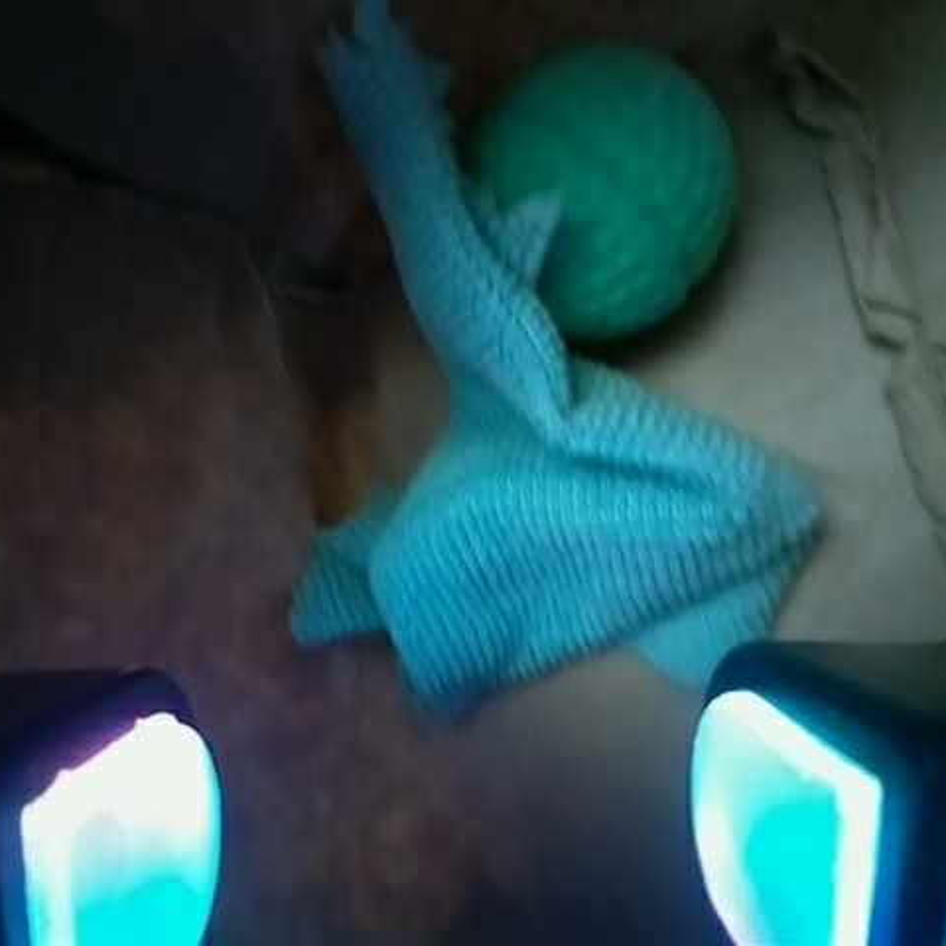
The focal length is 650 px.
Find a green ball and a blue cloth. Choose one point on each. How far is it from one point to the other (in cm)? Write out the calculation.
Green ball: pixel (611, 182), depth ≈ 8.6 cm
Blue cloth: pixel (578, 542), depth ≈ 9.4 cm
Gap in the image plane ≈ 4.9 cm
Depth gap = 9.4 − 8.6 = 0.8 cm
Distance = √(gap in the image plane² + depth gap²) = √(4.9² + 0.8²) = 5.0 cm
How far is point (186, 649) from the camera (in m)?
0.10
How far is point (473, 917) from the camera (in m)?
0.11
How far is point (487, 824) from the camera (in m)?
0.12
